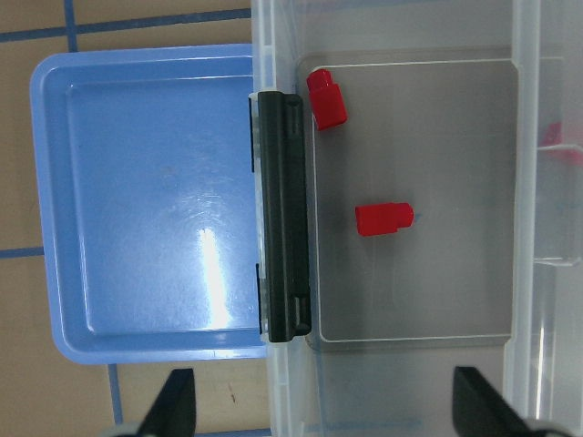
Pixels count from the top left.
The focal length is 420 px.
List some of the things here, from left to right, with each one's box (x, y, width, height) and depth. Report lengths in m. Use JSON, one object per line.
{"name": "blue plastic tray", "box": [31, 45, 233, 318], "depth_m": 0.469}
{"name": "clear plastic bin", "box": [252, 0, 331, 437], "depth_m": 0.469}
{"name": "red plastic block", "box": [307, 69, 40, 61], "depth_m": 0.429}
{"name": "red plastic block", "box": [355, 203, 59, 34], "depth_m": 0.439}

